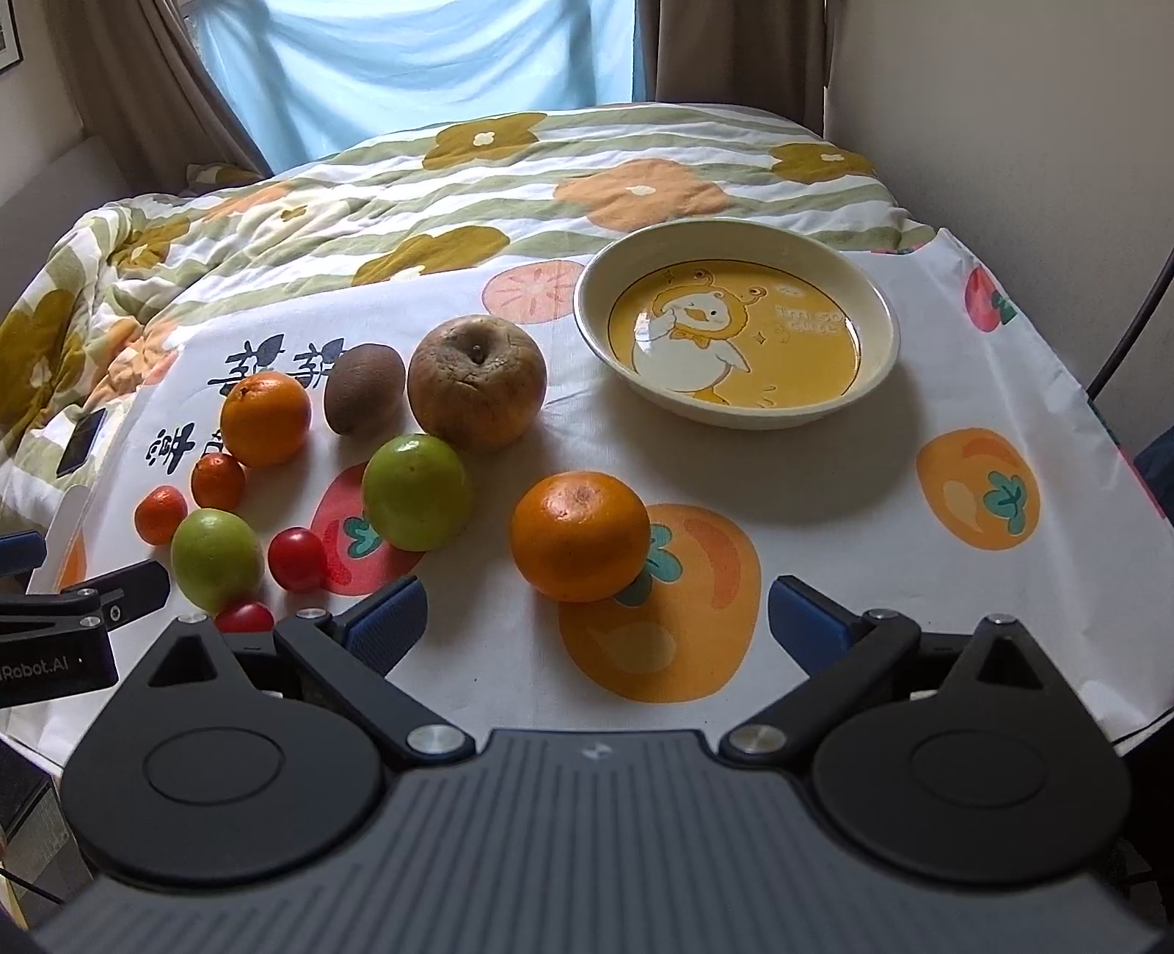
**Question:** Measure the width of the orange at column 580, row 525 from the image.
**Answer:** 56mm

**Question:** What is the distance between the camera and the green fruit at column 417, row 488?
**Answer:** 228mm

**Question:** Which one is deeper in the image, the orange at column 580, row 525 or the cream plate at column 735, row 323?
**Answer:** the cream plate

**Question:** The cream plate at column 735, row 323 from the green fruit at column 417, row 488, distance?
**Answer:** 220mm

